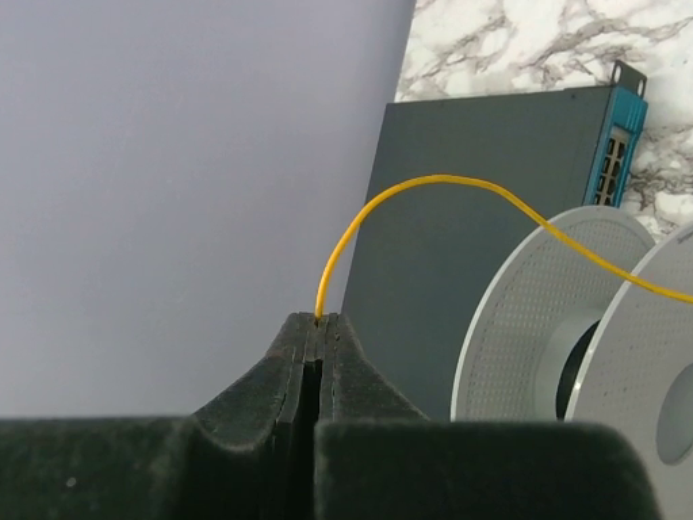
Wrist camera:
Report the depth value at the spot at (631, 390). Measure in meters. 0.240 m.
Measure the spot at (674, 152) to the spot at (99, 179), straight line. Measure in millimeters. 538 mm.
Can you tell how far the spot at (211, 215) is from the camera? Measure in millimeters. 638 mm.
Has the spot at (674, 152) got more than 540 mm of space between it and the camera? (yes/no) No.
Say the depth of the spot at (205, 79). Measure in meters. 0.608 m.
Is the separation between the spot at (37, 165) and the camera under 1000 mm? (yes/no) Yes.
